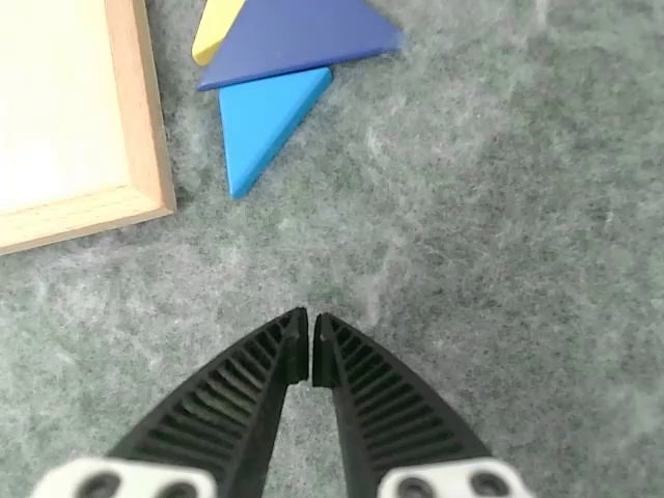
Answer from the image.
camera range gap the surface at [627, 78] over the surface at [158, 458]: 0.052m
camera range gap the purple triangle @ [300, 37] over the surface at [459, 440]: 0.059m
the blue triangle @ [264, 119] distance to camera: 0.144m
